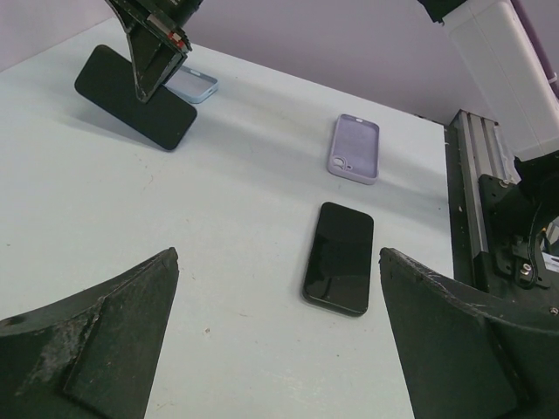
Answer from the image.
The light blue case at (x=190, y=85) has a depth from the camera of 58.0 cm.
To fit around the black phone at (x=336, y=284), the fingers should spread 7.0 cm.
